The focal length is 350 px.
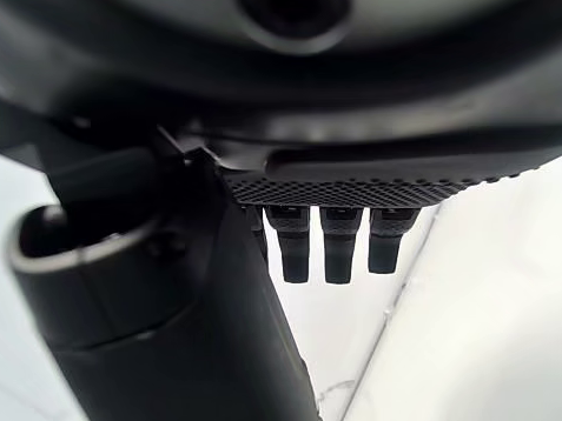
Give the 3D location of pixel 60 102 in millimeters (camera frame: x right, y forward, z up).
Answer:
(-30, 55, 15)

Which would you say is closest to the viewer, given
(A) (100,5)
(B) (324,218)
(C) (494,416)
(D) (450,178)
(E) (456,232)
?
(A) (100,5)

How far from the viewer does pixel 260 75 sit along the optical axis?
0.168 ft

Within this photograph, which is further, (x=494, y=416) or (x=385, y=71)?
(x=494, y=416)

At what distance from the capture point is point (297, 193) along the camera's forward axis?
0.086 m

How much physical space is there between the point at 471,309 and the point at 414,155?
0.412 metres

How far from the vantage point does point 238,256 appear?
0.212ft

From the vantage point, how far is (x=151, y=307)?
0.177 ft

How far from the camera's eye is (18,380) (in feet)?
1.492

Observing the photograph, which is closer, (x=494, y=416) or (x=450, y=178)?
(x=450, y=178)

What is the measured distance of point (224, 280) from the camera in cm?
6.1

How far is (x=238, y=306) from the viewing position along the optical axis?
6.2 centimetres

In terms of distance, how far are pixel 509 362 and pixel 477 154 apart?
387 millimetres

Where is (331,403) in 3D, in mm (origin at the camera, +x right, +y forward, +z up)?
(78, 516, -300)

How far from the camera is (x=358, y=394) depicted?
1.690 feet

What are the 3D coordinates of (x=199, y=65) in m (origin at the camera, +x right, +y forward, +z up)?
(-0.010, 0.050, 0.019)

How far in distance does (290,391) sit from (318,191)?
0.148ft

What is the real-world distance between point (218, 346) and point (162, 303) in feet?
0.040

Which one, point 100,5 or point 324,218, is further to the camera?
point 324,218

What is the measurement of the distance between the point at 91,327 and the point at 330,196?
0.189ft

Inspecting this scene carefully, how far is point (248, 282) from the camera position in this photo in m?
0.066

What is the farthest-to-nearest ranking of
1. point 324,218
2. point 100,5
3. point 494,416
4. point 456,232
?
1. point 456,232
2. point 494,416
3. point 324,218
4. point 100,5
